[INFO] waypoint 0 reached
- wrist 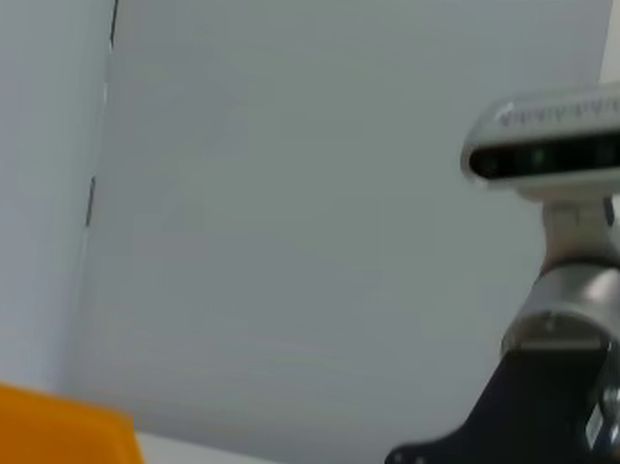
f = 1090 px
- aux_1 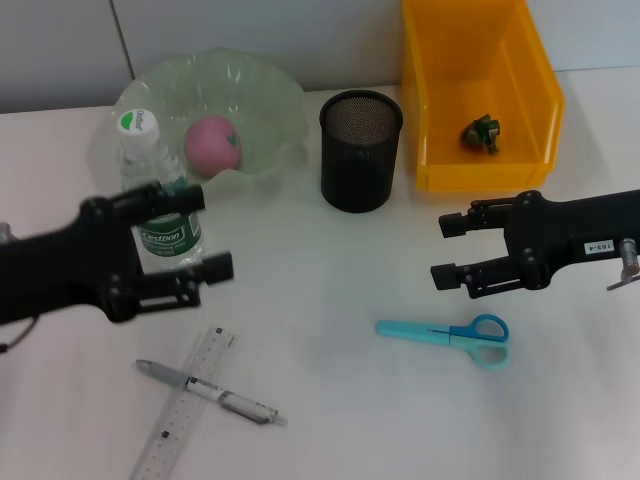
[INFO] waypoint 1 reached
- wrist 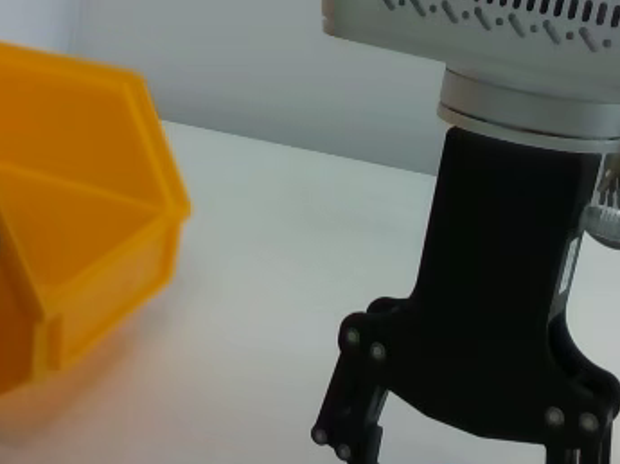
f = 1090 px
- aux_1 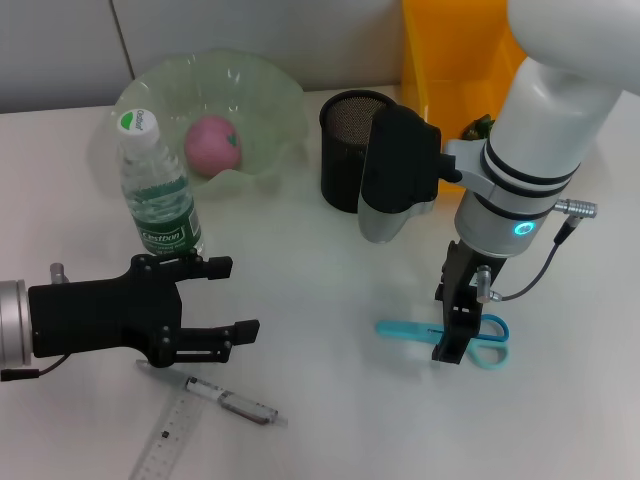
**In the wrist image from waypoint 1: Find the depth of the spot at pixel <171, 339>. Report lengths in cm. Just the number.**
52.4

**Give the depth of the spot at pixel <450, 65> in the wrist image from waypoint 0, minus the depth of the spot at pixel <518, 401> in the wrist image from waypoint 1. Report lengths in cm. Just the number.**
53.6

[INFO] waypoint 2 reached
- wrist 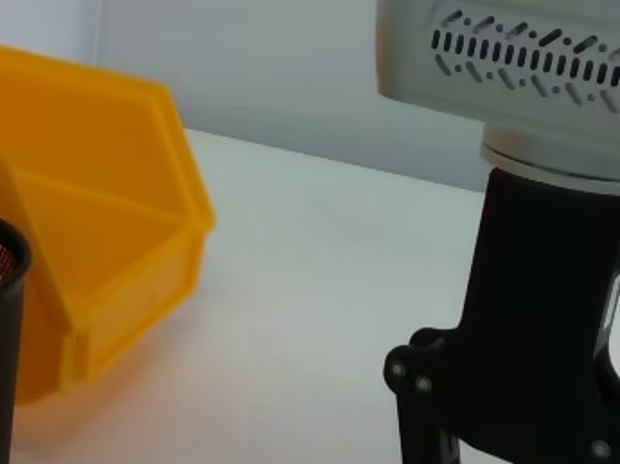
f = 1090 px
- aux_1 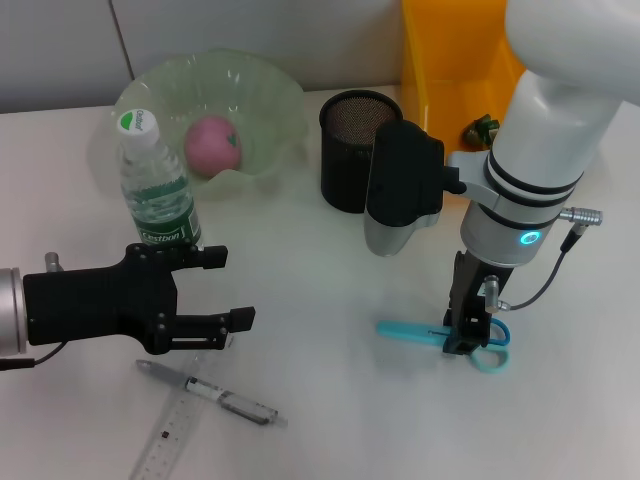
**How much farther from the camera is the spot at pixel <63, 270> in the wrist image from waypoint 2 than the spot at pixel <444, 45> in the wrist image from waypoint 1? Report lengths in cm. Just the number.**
27.1

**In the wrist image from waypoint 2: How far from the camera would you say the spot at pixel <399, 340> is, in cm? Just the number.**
57.3

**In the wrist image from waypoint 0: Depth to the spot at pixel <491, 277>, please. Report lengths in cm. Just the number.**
87.4

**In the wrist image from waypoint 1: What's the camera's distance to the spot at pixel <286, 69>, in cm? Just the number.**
86.8

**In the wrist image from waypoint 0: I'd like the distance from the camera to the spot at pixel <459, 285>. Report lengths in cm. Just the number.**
87.8

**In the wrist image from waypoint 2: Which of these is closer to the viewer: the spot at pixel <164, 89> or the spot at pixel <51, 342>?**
spot at pixel <51, 342>

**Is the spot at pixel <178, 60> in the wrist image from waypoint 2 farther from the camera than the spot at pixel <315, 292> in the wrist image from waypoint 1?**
Yes.

